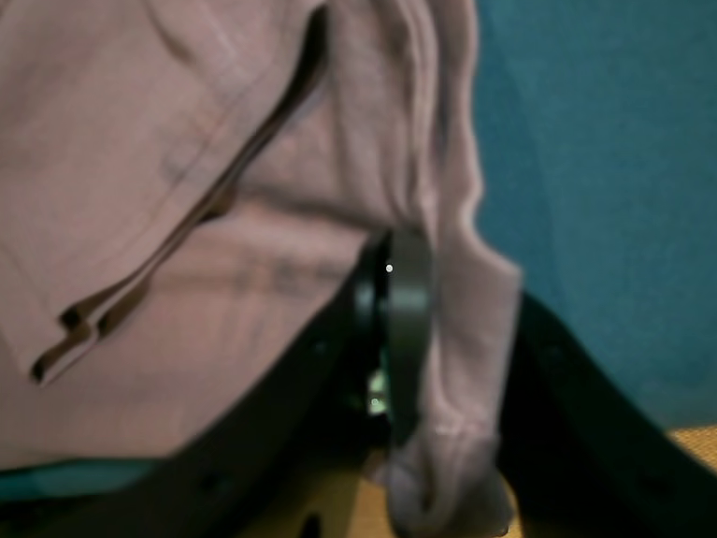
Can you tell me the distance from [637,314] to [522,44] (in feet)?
0.22

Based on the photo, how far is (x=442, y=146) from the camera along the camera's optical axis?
11.0cm

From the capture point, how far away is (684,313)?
0.10 metres

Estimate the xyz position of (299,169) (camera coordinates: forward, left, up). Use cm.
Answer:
(13.5, 1.4, 2.5)

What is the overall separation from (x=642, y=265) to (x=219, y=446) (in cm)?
9.2

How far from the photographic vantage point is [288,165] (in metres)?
0.14

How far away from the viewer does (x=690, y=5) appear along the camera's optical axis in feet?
0.31

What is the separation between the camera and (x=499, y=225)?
121 mm

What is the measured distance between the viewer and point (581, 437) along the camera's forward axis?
59 mm

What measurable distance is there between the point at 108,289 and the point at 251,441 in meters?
0.13

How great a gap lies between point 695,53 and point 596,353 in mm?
66

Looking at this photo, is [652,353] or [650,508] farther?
[652,353]

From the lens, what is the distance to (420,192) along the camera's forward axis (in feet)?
0.36

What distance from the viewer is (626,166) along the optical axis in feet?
0.34

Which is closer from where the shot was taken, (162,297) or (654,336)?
(654,336)

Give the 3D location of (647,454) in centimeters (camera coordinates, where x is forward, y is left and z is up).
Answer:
(5.5, -3.4, -2.2)

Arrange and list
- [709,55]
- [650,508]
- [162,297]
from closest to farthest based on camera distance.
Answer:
[650,508], [709,55], [162,297]
